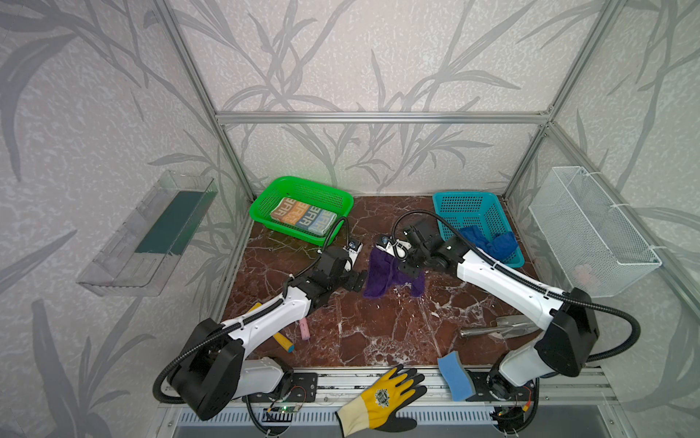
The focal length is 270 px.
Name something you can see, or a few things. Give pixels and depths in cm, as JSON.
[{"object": "green circuit board", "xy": [272, 414], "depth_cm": 73.7}, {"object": "yellow black work glove", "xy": [378, 408], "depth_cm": 70.4}, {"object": "blue sponge", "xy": [459, 380], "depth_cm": 73.1}, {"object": "white wire basket", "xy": [601, 243], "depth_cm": 63.4}]
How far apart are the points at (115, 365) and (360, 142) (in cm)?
96.0
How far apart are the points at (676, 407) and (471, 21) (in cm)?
107.1
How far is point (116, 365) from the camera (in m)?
0.611
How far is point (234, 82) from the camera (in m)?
0.887
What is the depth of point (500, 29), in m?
0.782
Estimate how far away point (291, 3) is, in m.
0.734
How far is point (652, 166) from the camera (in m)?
0.650
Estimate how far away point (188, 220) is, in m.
0.668
